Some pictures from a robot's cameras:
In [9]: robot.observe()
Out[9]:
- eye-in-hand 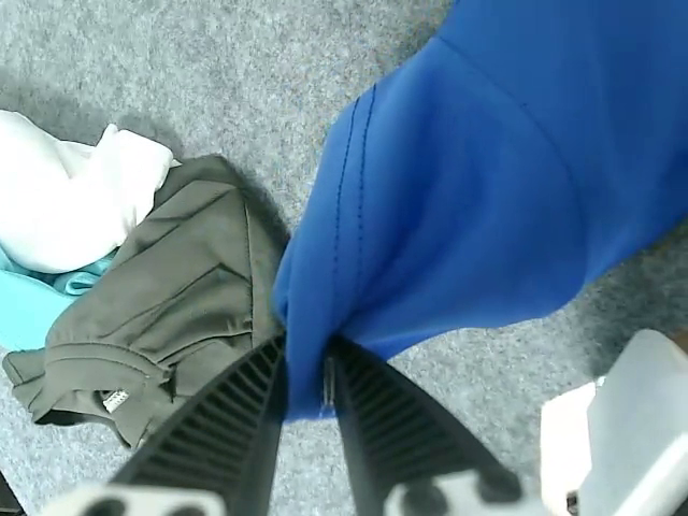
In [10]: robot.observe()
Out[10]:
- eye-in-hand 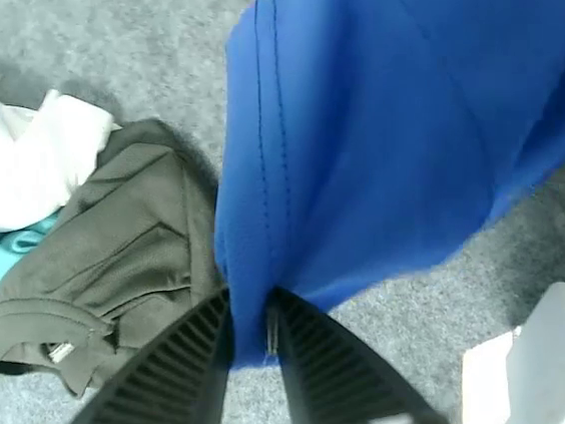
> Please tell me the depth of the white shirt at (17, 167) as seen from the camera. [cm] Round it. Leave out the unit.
24
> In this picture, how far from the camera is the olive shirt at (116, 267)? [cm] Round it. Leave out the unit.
22
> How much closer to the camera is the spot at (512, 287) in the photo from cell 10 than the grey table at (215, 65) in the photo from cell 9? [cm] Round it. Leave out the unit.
5
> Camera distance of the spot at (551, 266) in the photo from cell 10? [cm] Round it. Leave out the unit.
18
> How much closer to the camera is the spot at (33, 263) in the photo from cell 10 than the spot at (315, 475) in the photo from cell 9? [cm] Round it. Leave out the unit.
4
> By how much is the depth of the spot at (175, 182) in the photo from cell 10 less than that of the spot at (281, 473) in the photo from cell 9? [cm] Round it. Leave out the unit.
6
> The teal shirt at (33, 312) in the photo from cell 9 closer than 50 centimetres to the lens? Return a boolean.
true
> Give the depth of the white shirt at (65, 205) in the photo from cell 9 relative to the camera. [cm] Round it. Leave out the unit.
24
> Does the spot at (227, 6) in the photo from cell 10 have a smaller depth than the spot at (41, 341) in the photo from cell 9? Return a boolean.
true
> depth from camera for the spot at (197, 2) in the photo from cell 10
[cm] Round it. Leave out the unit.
22
